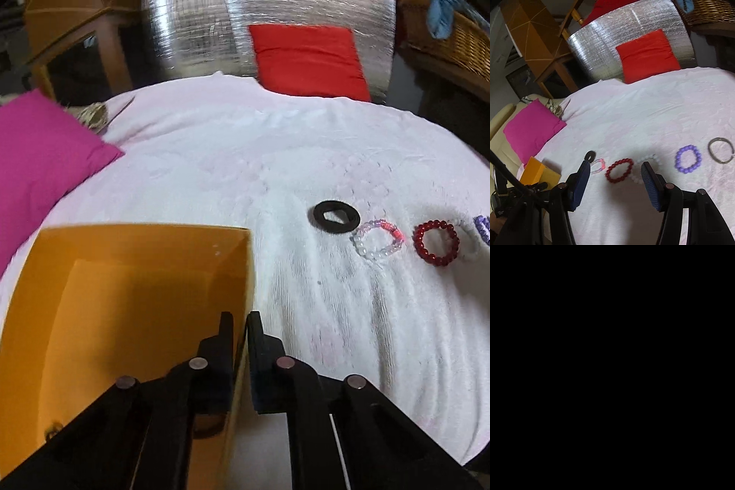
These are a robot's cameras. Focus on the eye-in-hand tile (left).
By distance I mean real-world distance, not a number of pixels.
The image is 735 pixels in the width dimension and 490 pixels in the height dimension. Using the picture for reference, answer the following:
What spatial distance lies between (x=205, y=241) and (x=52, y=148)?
388 mm

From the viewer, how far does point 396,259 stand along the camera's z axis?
0.589 feet

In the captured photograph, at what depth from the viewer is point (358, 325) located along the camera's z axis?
0.15 meters

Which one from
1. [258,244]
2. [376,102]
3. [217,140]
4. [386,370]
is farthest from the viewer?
[376,102]

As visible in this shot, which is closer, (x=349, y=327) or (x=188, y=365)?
(x=188, y=365)

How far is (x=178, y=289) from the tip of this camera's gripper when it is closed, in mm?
66

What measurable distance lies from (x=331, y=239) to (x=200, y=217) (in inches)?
5.14

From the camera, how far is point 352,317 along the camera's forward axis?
15.4cm

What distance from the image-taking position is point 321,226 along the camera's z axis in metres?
0.21

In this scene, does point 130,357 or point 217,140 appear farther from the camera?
point 217,140

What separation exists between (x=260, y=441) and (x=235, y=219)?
19.1 cm

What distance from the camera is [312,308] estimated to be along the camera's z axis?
162mm

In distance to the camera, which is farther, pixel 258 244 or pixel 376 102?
pixel 376 102

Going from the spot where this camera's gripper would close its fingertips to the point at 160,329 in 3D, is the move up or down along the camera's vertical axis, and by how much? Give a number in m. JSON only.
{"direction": "down", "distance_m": 0.020}

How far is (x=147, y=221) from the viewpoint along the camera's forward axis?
241 mm

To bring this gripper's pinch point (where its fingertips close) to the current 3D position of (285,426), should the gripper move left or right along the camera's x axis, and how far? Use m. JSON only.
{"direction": "right", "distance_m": 0.033}

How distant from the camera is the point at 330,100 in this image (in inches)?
19.37

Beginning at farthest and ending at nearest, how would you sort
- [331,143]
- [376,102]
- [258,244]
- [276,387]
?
[376,102], [331,143], [258,244], [276,387]

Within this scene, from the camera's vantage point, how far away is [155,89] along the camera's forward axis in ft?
1.56

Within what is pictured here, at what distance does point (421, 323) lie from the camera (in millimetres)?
139

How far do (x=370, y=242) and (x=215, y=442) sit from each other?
0.21m

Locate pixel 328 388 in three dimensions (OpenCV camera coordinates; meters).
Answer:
(0.029, 0.049, 0.065)

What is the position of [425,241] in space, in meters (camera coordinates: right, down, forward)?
(0.187, -0.007, 0.188)

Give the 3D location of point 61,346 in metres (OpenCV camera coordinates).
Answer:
(-0.165, 0.089, 0.145)

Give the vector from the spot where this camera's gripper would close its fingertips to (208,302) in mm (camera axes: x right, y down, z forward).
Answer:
(-21, 0, 36)

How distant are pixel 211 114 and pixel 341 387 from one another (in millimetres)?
527

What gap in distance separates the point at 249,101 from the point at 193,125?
14.7 cm
